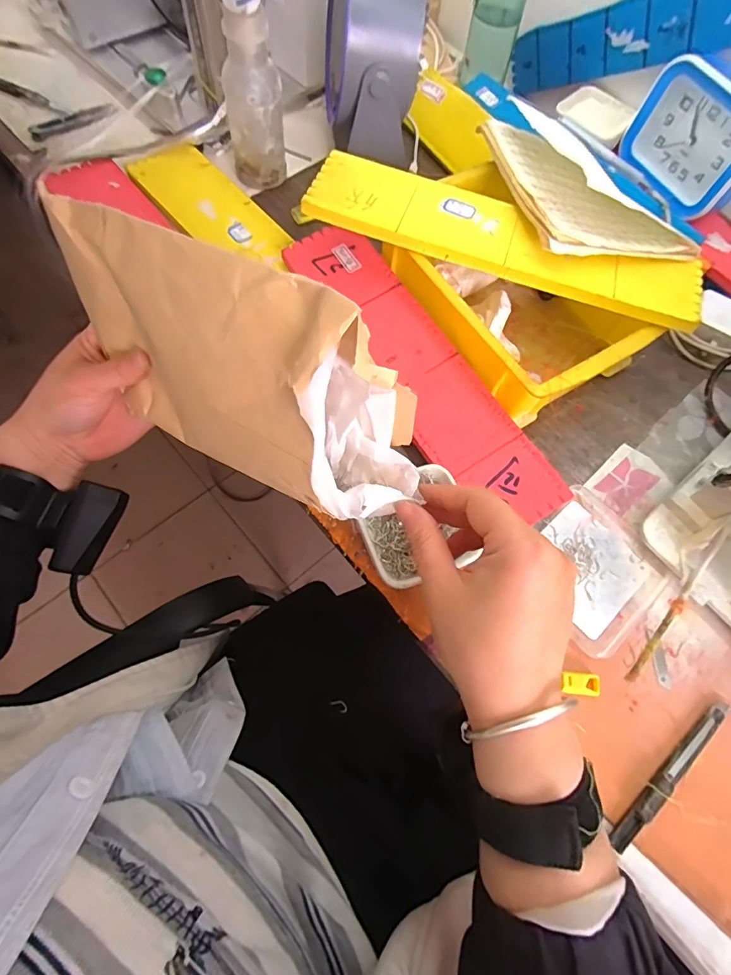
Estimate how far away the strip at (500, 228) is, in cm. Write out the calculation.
Edges: (320, 168), (701, 284)
Actual size: about 35.0 cm
Apparent size = sqrt((701 - 320)^2 + (284 - 168)^2) = 398 px
Focal length: about 450 px
Distance = focal length * actual size / apparent size = 450 * 35.0 / 398 = 39.6 cm
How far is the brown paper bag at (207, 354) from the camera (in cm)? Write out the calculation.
Edges: (48, 221), (415, 398)
Actual size: about 25.2 cm
Apparent size = sqrt((415 - 48)^2 + (398 - 221)^2) = 407 px
Distance = focal length * actual size / apparent size = 450 * 25.2 / 407 = 27.9 cm
